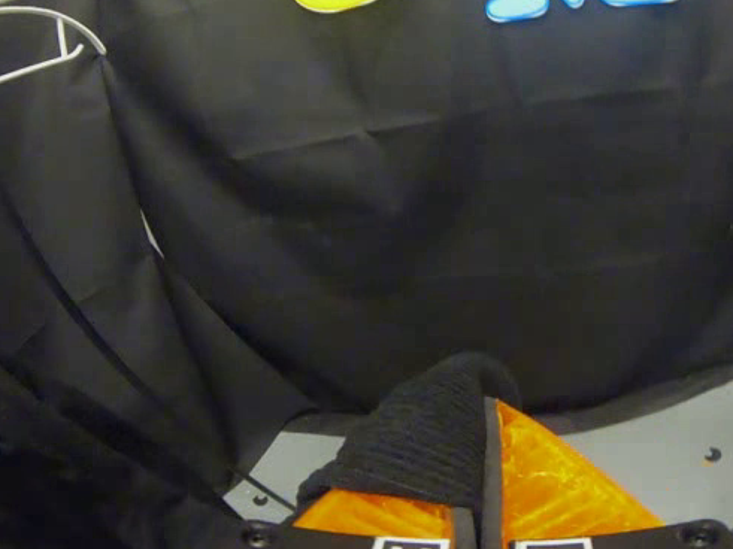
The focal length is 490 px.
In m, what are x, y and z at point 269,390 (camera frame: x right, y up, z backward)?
(-0.303, -0.396, -1.390)

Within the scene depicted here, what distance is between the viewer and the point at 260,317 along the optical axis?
3.971 feet

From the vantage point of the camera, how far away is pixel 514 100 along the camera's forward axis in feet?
2.464

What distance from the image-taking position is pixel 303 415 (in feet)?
5.005

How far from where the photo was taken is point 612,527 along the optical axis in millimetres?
75

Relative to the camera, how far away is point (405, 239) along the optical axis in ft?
3.218

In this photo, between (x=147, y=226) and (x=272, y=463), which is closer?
(x=147, y=226)

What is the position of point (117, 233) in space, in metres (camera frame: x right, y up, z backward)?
(-0.629, 0.086, -1.073)

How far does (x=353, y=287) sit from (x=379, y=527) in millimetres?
1004

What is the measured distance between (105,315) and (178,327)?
21.3 centimetres

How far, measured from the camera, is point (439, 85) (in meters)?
0.782

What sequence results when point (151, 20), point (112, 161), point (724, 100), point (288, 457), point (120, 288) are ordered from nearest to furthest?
point (724, 100) → point (151, 20) → point (112, 161) → point (120, 288) → point (288, 457)

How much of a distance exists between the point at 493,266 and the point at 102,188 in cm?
92.2

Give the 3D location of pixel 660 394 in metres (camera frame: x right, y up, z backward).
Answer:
(0.784, -0.418, -1.116)

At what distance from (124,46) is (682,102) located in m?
1.158

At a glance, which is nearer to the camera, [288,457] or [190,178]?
[190,178]

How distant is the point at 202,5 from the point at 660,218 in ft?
3.467

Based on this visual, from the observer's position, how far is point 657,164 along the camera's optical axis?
72.9cm

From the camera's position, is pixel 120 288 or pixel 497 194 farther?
pixel 120 288

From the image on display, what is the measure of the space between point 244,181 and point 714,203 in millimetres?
981

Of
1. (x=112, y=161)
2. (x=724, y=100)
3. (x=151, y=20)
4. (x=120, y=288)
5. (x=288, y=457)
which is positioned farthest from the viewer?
(x=288, y=457)

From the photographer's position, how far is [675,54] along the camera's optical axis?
602mm

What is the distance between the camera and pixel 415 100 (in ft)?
2.665
